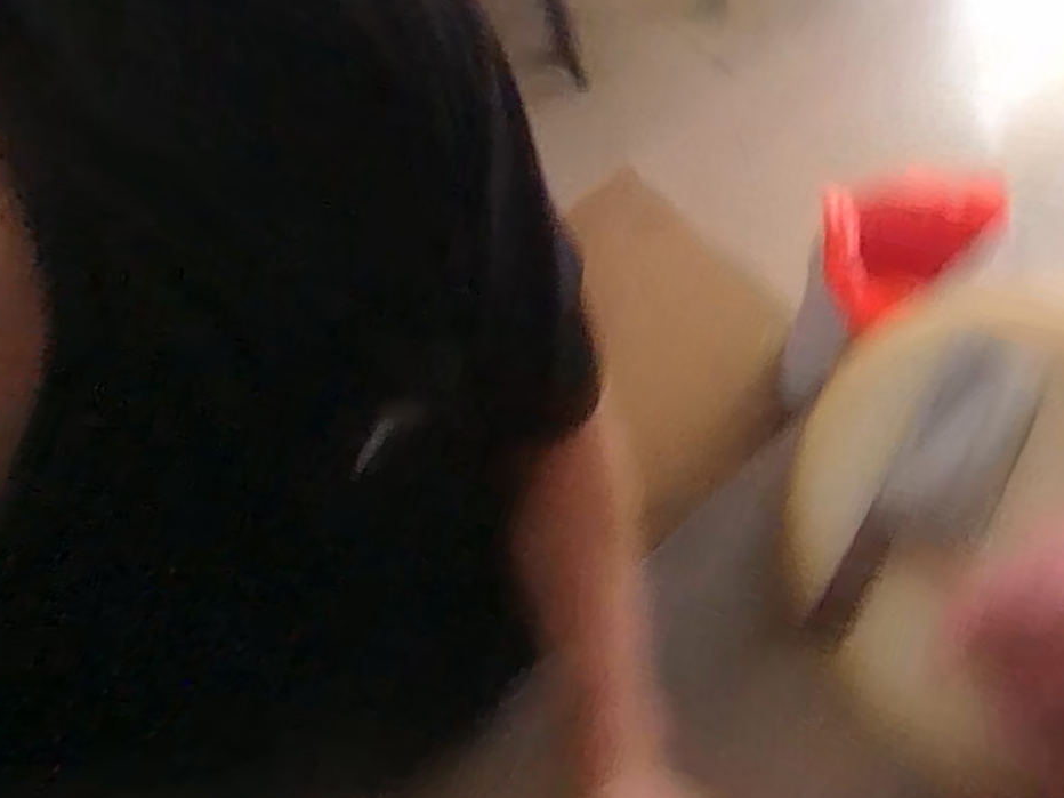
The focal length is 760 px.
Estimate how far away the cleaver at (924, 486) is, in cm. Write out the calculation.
Endpoints: (991, 336), (833, 640)
Physical size ≈ 28.6 cm
Size in pixels = √((991 - 833)² + (640 - 336)²) = 343 px
Distance from the camera = focal length × physical size / size in pixels = 760 × 28.6 / 343 = 63.4 cm
